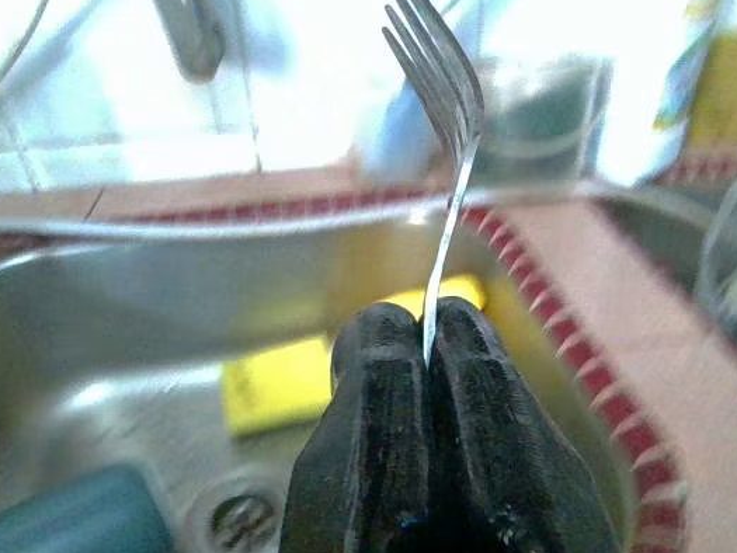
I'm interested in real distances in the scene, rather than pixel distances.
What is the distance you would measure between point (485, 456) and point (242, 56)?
433 millimetres

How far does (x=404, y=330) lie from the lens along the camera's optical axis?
0.089 metres

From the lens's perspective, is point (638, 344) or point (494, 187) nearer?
point (638, 344)

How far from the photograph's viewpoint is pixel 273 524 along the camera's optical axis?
381mm

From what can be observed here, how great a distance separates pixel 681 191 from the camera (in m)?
0.443

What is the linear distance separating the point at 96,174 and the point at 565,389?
1.294 feet

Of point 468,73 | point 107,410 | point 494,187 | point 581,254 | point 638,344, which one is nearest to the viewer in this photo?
point 468,73

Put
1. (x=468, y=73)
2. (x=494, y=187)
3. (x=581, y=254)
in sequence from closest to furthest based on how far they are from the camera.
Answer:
(x=468, y=73), (x=581, y=254), (x=494, y=187)

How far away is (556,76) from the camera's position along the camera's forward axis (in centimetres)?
38.0

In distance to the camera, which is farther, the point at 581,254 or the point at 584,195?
the point at 584,195

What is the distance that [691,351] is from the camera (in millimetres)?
285

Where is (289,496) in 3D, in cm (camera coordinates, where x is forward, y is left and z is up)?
(6.6, 0.9, -2.6)

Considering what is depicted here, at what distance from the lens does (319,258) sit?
43.2cm

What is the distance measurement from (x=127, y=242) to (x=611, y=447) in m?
0.341

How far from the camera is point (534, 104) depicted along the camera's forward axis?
1.236ft

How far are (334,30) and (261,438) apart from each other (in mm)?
317

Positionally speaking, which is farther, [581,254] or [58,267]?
[58,267]

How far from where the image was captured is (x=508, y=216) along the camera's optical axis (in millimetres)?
403

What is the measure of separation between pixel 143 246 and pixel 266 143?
5.21 inches

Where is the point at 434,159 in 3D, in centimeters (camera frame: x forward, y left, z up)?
(44.0, -5.1, 9.0)

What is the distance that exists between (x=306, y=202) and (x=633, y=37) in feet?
0.841

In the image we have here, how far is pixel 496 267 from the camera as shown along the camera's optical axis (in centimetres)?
37.8

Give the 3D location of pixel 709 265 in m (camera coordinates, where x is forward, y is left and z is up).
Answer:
(0.436, -0.265, 0.008)
